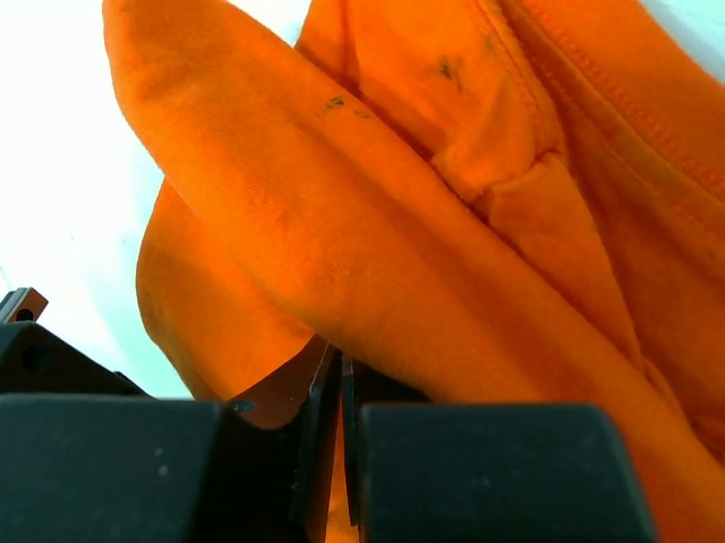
### What's the camera's distance to the surface at (675,430)?
A: 88 millimeters
B: 174 millimeters
A

### Which is nearest the camera out of the surface at (658,49) and the surface at (30,476)?
A: the surface at (658,49)
B: the surface at (30,476)
B

### Nearer to camera: the surface at (290,218), or the surface at (7,347)?
A: the surface at (290,218)
B: the surface at (7,347)
A

### Which one is closer to the lens, the surface at (288,413) or the surface at (364,141), in this image?
A: the surface at (288,413)
B: the surface at (364,141)
A

